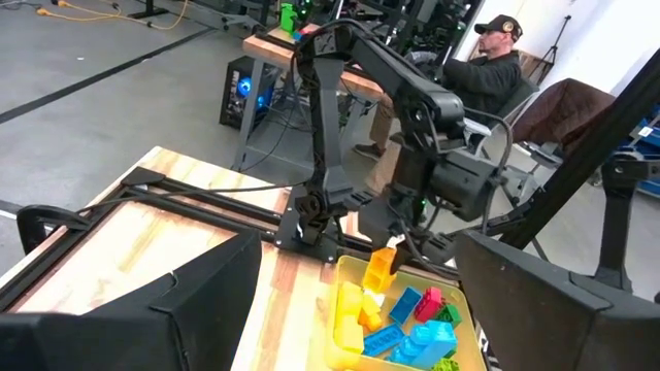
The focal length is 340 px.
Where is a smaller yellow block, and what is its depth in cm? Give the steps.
Position in the image: (349, 334)
Endpoints: (349, 315), (349, 350)
Size in pixels = 350 − 315 = 35 px
Physical size ≈ 5.2 cm
Depth = focal length × physical size ÷ size in pixels = 340 × 5.2 ÷ 35 = 50.5 cm
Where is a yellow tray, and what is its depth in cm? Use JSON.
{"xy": [344, 272], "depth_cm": 63.3}
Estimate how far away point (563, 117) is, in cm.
280.0
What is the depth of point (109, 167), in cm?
185.9
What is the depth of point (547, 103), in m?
2.864
